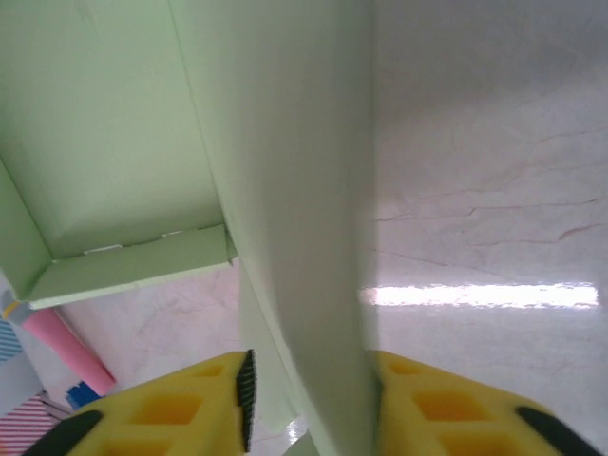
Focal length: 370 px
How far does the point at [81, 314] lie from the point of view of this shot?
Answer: 45.4 cm
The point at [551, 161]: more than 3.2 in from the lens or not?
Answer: Yes
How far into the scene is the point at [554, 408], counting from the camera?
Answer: 17.8 cm
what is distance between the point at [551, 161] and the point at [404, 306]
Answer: 9.9 cm
